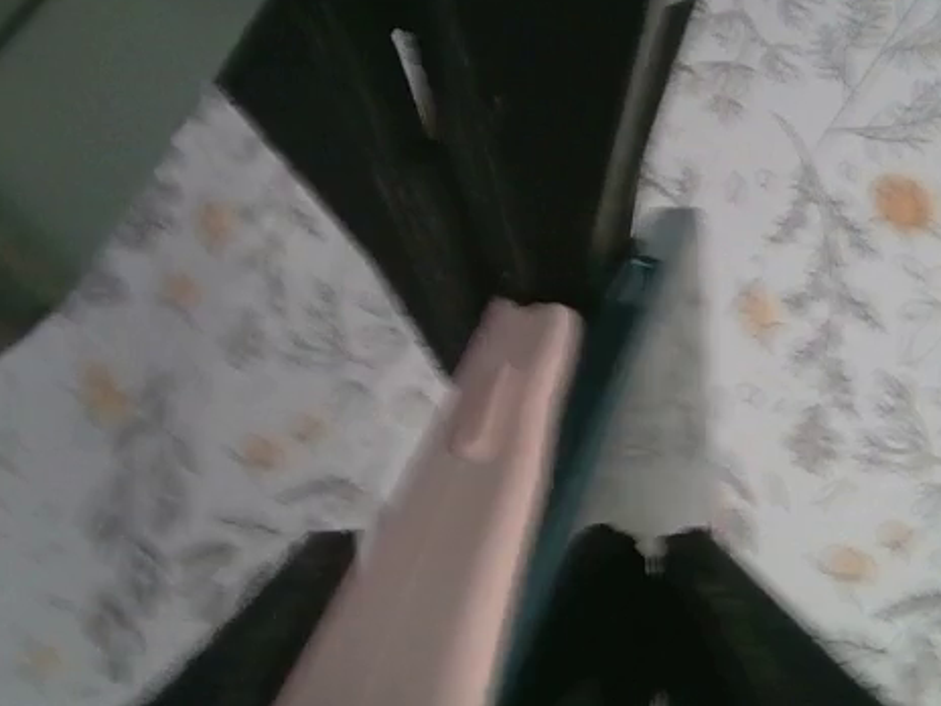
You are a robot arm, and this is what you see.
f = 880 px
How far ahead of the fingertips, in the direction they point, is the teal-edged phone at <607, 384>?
1.8 centimeters more.
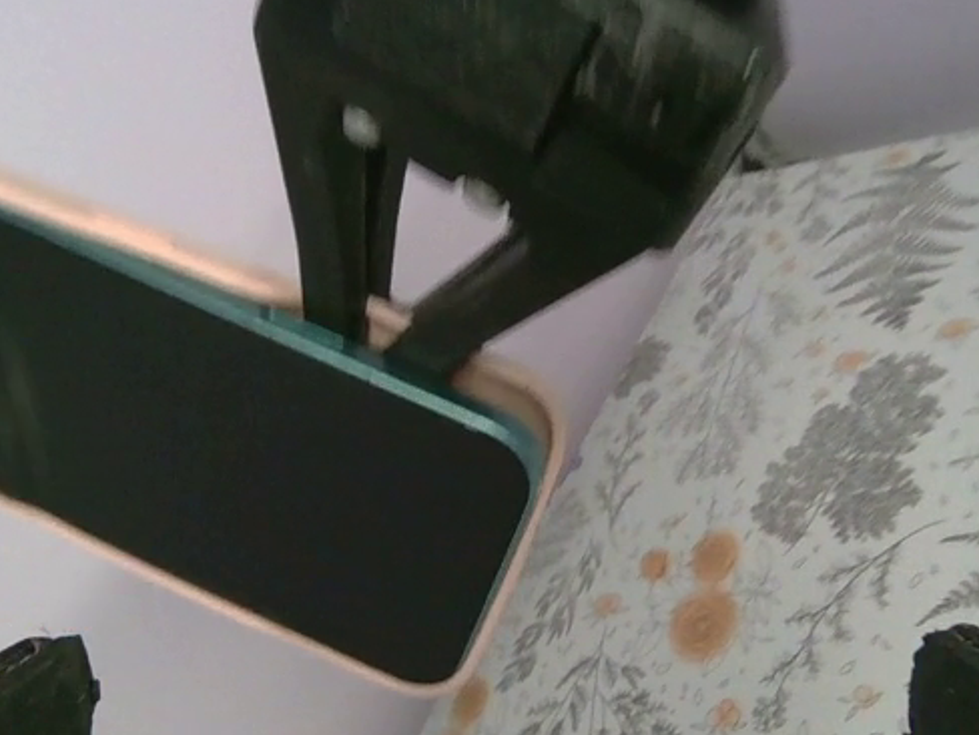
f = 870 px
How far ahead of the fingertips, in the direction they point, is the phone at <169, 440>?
7.9 centimeters more.
